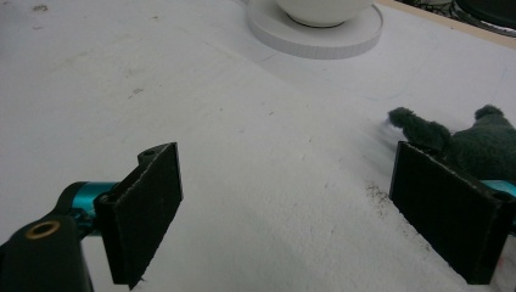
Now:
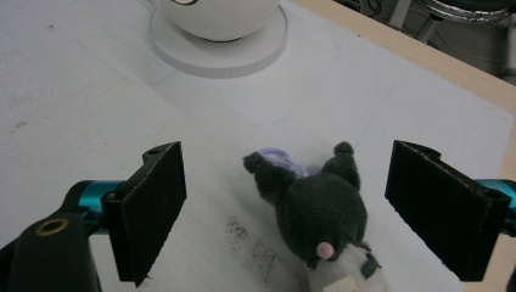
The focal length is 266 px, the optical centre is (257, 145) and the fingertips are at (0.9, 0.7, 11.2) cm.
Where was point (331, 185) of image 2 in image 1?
[511, 131]
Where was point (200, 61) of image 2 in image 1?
[304, 41]
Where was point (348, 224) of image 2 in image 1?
out of view
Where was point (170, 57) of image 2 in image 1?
[274, 37]
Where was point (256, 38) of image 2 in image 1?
[354, 25]
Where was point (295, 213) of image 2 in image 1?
[476, 158]
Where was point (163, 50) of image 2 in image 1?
[266, 31]
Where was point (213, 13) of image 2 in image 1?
out of view
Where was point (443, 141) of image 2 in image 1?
out of view
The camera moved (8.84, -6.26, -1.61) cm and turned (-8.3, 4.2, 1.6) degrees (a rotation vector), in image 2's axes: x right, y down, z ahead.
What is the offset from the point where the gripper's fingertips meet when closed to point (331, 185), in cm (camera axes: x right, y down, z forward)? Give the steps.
In image 1: (511, 131)
Lens distortion: small
With the camera's turn undone = (511, 131) rotated by (8.3, -4.2, -1.6) degrees = (480, 87)
Disparity in x = 480 - 331 = 149 px
Pixels from centre = 480 - 257 = 223 px
Depth = (focal length · move right - pixels from centre · move ahead) / disparity = (266 · 8.84 - 223 · (-1.61)) / 149 = (2351.44 - (-359.03)) / 149 = 2710.47 / 149 = 18.2 cm
Right of the camera = (x - centre x) · depth / focal length = (331 - 257) · 18.2 / 266 = 5.1 cm
Down from the camera = (y - centre y) · depth / focal length = (185 - 145) · 18.2 / 266 = 2.7 cm
From the fingertips = (right, down, depth) - fingertips = (5.1, 2.7, 18.2) - (0.9, 0.7, 11.2) = (4.2, 2.0, 7.0) cm
Between the fingers? no
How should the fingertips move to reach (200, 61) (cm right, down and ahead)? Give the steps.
In image 1: (304, 41)
Lens distortion: small
With the camera's turn undone = (304, 41) rotated by (8.3, -4.2, -1.6) degrees = (283, -6)
Disparity in x = 283 - 200 = 83 px
Pixels from centre = 283 - 257 = 26 px
Depth = (focal length · move right - pixels from centre · move ahead) / disparity = (266 · 8.84 - 26 · (-1.61)) / 83 = (2351.44 - (-41.86)) / 83 = 2393.3 / 83 = 28.8 cm
Right of the camera ≈ -6.3 cm
Down from the camera ≈ -9.2 cm
From the fingertips = (right, down, depth) - fingertips = (-6.3, -9.2, 28.8) - (0.9, 0.7, 11.2) = (-7.2, -9.9, 17.6) cm
Between the fingers? no
